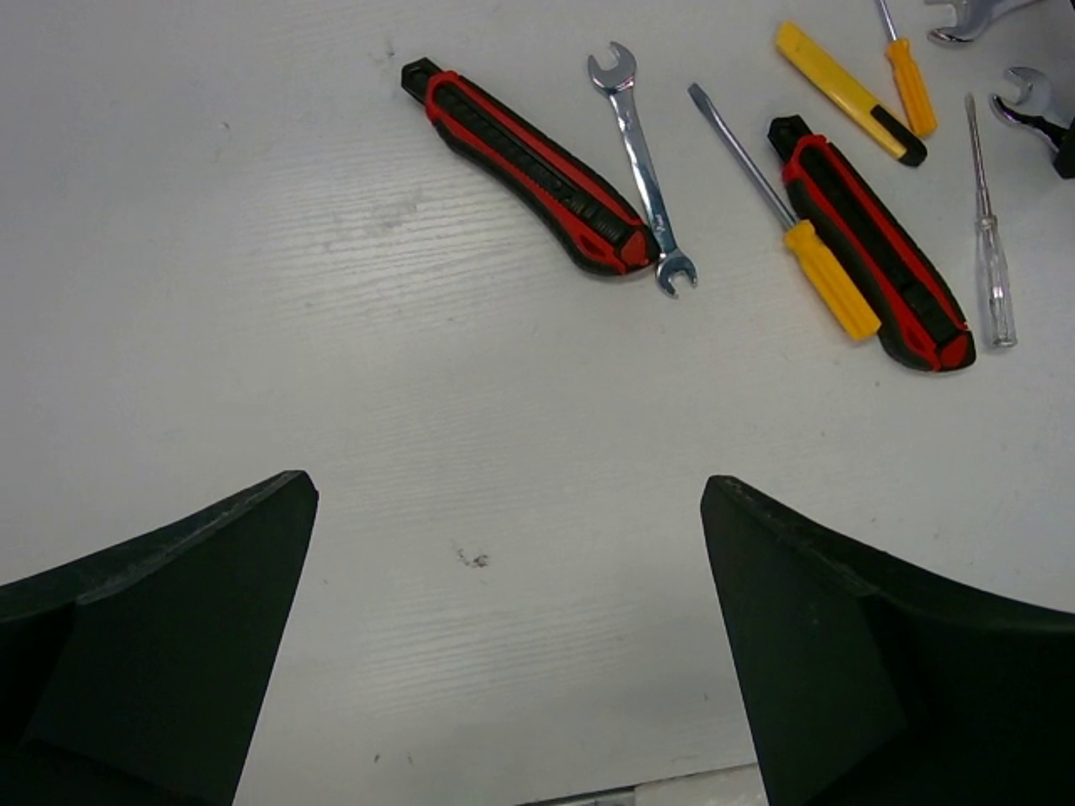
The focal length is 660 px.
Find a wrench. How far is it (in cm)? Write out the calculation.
Position in the image: (613, 83)
Opposite edges: (612, 67), (680, 273)
Span in the image = sqrt((680 - 612)^2 + (273 - 67)^2) = 217 px
Physical span: about 11.3 cm
Depth = focal length * physical span / span in the image = 660 * 11.3 / 217 = 34.4 cm
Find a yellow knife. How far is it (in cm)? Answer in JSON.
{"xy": [797, 46], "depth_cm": 33.4}
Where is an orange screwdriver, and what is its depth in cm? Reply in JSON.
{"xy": [909, 76], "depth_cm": 33.5}
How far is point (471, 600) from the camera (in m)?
0.352
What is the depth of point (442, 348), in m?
0.348
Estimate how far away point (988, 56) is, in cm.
34.2
